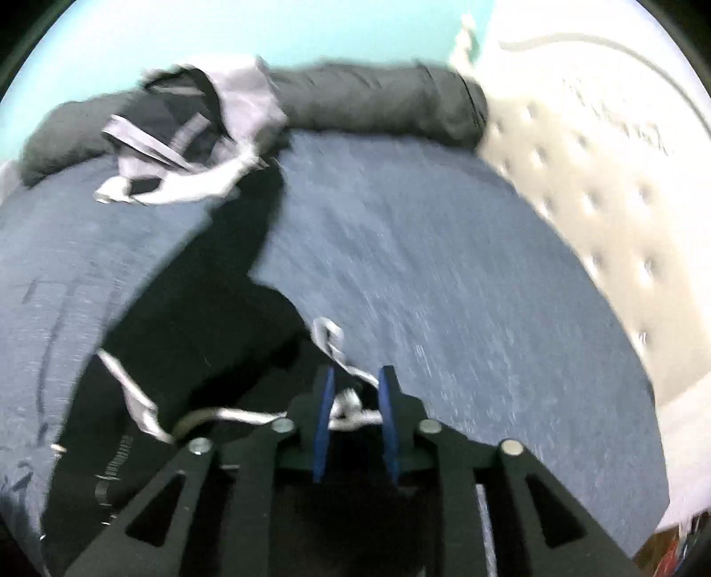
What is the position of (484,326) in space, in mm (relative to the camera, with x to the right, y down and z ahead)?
(166, 25, 327)

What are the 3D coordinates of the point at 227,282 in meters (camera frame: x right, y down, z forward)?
(-0.152, -0.029, 0.298)

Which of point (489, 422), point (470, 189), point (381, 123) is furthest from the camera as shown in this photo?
point (381, 123)

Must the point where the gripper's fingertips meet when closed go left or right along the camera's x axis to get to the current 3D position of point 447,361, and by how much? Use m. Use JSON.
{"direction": "right", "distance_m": 0.102}

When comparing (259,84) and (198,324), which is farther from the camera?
(259,84)

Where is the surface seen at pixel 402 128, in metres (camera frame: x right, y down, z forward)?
(0.140, -0.533, 0.688)

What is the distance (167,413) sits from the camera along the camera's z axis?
191mm

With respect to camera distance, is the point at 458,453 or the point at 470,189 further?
the point at 470,189

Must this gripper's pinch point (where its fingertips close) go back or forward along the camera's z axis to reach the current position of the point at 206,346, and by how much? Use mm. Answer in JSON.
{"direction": "forward", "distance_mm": 108}

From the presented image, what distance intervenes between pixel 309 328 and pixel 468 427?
200 mm

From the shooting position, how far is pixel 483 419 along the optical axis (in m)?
0.25

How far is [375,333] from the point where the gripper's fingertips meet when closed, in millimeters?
178

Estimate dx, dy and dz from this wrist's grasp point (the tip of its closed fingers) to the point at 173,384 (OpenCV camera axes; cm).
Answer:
(-17.0, 3.5, 7.7)

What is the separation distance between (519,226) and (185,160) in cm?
70.4

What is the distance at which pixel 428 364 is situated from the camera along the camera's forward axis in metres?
0.29

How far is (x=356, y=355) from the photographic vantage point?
28.6cm

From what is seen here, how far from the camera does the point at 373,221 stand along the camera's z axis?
0.44m

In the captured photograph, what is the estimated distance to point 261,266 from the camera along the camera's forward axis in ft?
1.12

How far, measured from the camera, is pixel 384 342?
0.30 meters

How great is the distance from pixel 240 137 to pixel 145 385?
51.5 cm

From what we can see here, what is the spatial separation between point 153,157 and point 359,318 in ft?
1.67

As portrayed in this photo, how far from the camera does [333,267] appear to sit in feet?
1.19

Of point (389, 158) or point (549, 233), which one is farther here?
point (389, 158)

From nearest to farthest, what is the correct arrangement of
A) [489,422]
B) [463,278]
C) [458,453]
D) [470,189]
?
1. [458,453]
2. [489,422]
3. [463,278]
4. [470,189]

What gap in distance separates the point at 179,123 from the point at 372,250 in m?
0.49

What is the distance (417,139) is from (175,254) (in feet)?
2.44

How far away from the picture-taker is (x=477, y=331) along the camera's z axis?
1.055 feet
